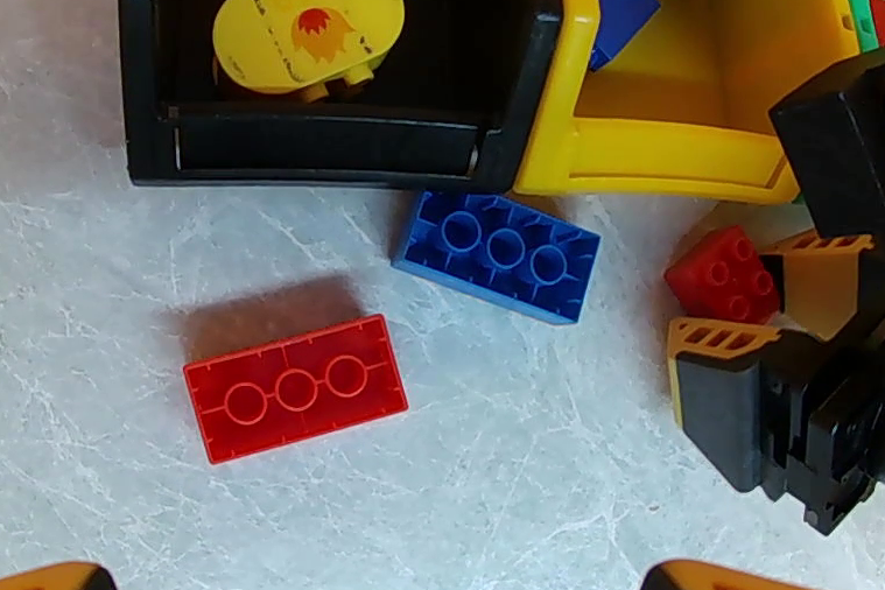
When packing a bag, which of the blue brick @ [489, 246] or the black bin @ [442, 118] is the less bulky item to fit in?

The blue brick

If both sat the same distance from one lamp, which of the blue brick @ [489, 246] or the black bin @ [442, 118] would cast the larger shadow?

The black bin

